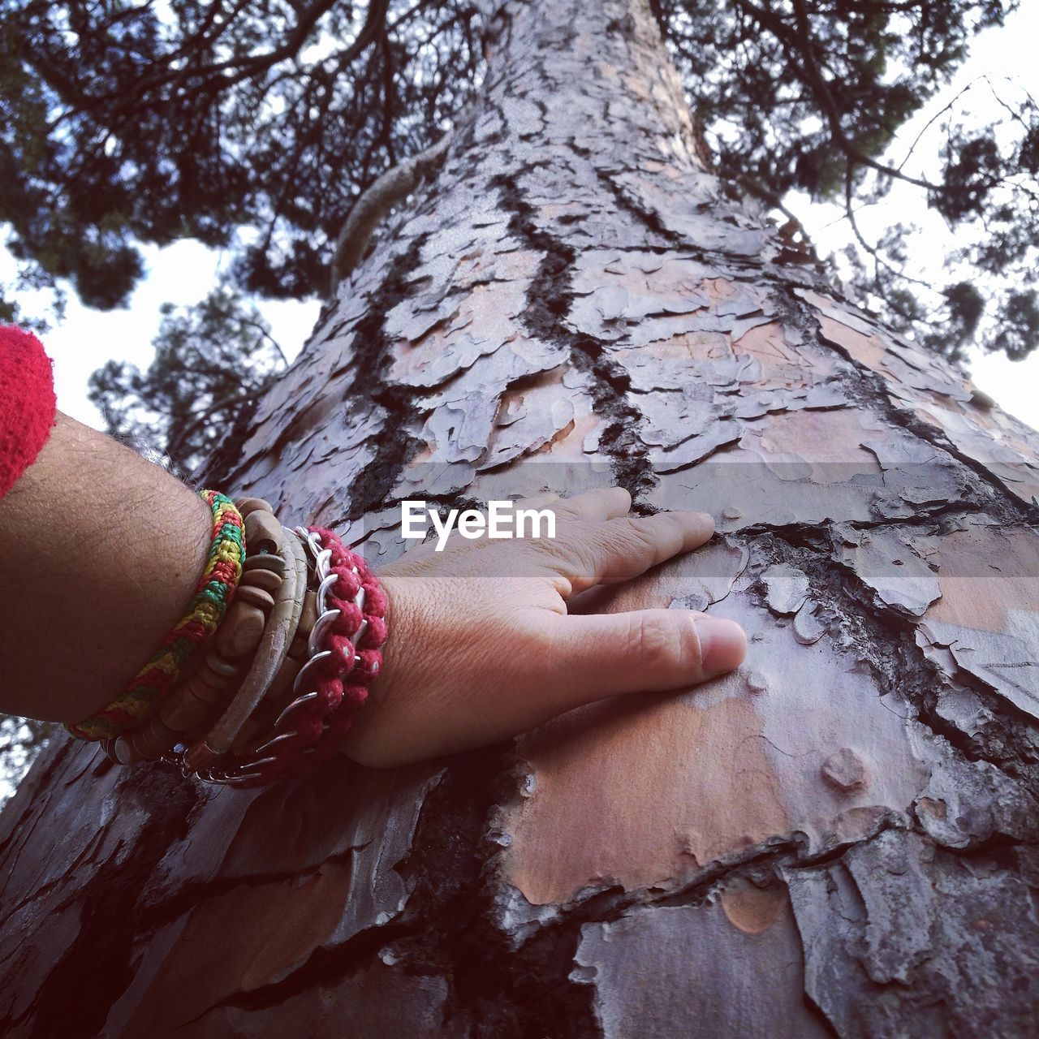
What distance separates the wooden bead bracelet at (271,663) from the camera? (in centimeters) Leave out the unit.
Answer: 21.8
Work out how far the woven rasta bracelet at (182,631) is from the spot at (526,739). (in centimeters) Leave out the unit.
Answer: 8.8
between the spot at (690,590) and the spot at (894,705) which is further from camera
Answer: spot at (690,590)
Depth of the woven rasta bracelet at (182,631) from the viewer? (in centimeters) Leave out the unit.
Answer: 21.3
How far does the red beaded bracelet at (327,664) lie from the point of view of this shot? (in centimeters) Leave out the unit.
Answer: 21.9
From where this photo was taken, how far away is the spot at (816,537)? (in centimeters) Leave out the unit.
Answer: 23.7
